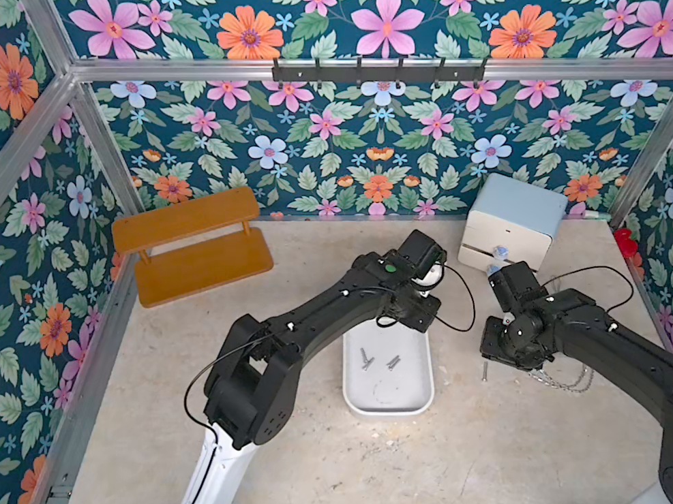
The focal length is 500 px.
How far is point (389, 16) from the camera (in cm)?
89.0
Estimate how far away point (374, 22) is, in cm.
89.4
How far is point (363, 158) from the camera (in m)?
1.14
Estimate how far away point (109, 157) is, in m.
1.09
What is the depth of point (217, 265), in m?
1.14
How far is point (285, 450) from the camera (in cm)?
87.4
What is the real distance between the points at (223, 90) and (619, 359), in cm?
84.4
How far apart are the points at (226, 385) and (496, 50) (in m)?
0.78
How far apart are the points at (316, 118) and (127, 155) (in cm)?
44.2
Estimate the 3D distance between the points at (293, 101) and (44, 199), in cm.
50.6
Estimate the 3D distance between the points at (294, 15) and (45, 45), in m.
0.45
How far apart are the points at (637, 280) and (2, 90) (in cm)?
132.0
